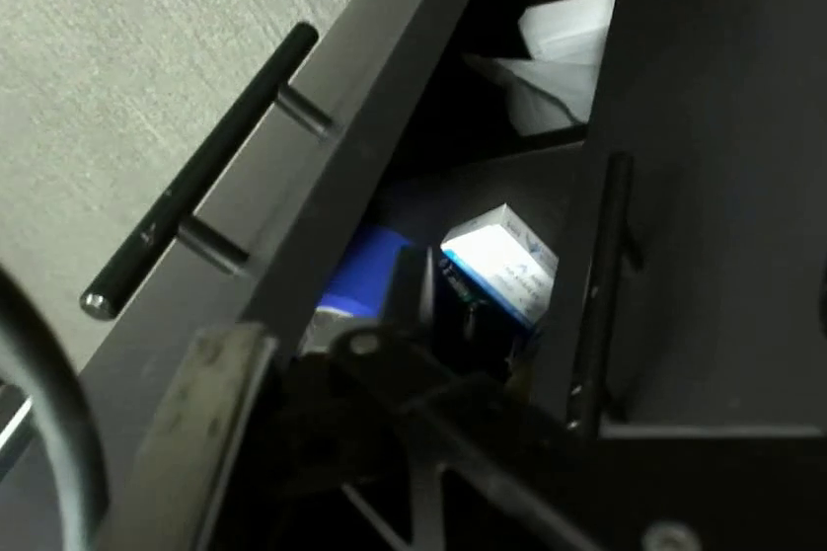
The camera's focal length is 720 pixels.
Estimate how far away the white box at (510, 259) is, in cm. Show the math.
Real span ≈ 5.6 cm
Opposite edges: (483, 287), (535, 235)
Apparent span = √((535 − 483)² + (287 − 235)²) = 74 px
Depth = focal length × real span ÷ apparent span = 720 × 5.6 ÷ 74 = 54.5 cm
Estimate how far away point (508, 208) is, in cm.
51.6
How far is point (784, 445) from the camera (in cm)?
9.3
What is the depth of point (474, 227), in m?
0.518
